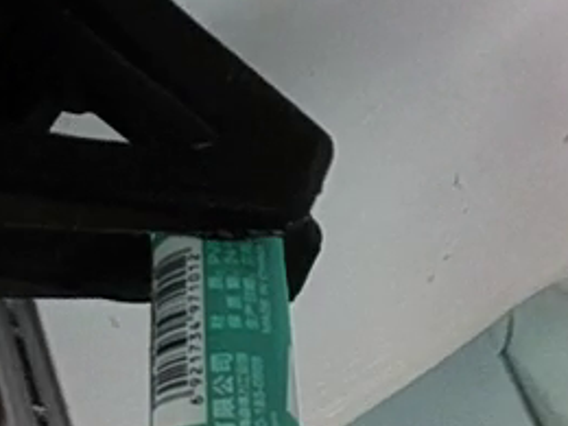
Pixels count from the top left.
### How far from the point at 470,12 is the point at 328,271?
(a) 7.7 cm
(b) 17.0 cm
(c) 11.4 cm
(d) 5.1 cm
b

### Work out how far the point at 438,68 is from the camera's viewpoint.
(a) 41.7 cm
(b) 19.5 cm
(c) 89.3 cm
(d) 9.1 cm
a

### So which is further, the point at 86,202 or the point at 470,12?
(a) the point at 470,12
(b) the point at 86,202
a

